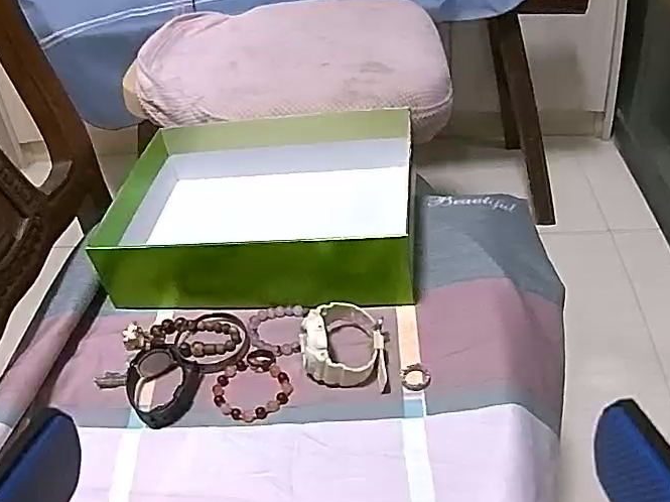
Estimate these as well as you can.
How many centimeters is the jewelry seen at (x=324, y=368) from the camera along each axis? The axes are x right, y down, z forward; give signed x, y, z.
(-1.2, 9.6, 43.7)
